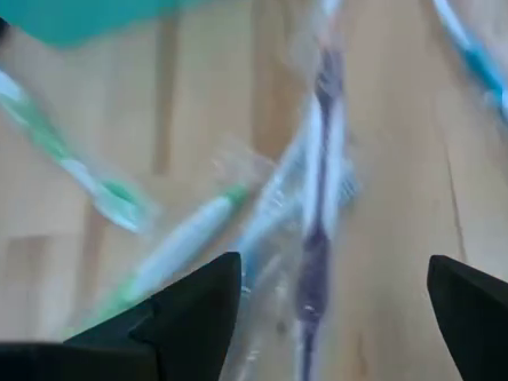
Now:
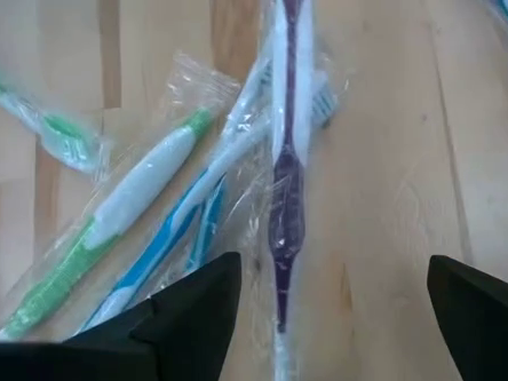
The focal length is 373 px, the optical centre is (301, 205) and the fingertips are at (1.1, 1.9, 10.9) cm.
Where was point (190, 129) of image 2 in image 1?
[229, 200]
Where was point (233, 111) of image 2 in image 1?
[269, 186]
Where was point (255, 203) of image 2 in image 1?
[284, 271]
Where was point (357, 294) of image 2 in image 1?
[371, 360]
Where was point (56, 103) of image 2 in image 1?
[112, 168]
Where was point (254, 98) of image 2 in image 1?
[287, 177]
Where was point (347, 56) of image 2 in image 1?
[370, 149]
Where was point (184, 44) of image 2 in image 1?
[230, 126]
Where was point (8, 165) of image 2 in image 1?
[60, 220]
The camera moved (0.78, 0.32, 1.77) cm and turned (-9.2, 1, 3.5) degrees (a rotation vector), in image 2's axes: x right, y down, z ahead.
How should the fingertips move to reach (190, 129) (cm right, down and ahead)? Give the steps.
In image 1: (229, 200)
Lens distortion: small
Corrected for the turn = (229, 200) rotated by (9.2, -1, -3.5) degrees = (219, 144)
Shift in x = 219 - 190 = 29 px
Pixels from centre = 219 - 301 = -82 px
Depth = (focal length * move right - pixels from centre * move ahead) / shift = (373 * 0.78 - (-82) * 1.77) / 29 = (290.94 - (-145.14)) / 29 = 436.08 / 29 = 15.0 cm
Right of the camera = (x - centre x) * depth / focal length = (190 - 301) * 15.0 / 373 = -4.5 cm
Down from the camera = (y - centre y) * depth / focal length = (129 - 205) * 15.0 / 373 = -3.1 cm
Offset = (right, down, depth) - fingertips = (-4.5, -3.1, 15.0) - (1.1, 1.9, 10.9) = (-5.6, -5.0, 4.1) cm
Would the fingertips close on that exact spot? no
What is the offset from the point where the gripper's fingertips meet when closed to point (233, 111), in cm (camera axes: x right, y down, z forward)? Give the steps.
In image 1: (269, 186)
Lens distortion: small
Corrected for the turn = (269, 186) rotated by (9.2, -1, -3.5) degrees = (259, 127)
Shift in x = 259 - 233 = 26 px
Pixels from centre = 259 - 301 = -42 px
Depth = (focal length * move right - pixels from centre * move ahead) / shift = (373 * 0.78 - (-42) * 1.77) / 26 = (290.94 - (-74.34)) / 26 = 365.28 / 26 = 14.0 cm
Right of the camera = (x - centre x) * depth / focal length = (233 - 301) * 14.0 / 373 = -2.6 cm
Down from the camera = (y - centre y) * depth / focal length = (111 - 205) * 14.0 / 373 = -3.5 cm
Offset = (right, down, depth) - fingertips = (-2.6, -3.5, 14.0) - (1.1, 1.9, 10.9) = (-3.7, -5.4, 3.1) cm
Would the fingertips close on that exact spot? no
